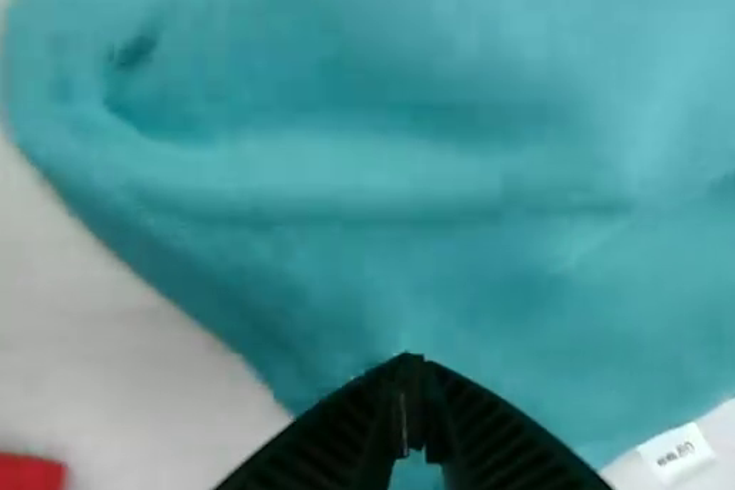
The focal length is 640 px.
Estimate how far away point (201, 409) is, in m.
0.159
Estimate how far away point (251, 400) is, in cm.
15.8
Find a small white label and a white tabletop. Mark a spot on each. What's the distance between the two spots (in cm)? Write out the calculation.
Small white label: at (677, 452), depth ≈ 16.7 cm
White tabletop: at (113, 358), depth ≈ 15.2 cm
Offset across the image ≈ 14.0 cm
Depth offset = 16.7 - 15.2 = 1.5 cm
Total distance = √(offset across the image² + depth offset²) = √(14.0² + 1.5²) = 14.1 cm
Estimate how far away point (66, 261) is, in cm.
14.2
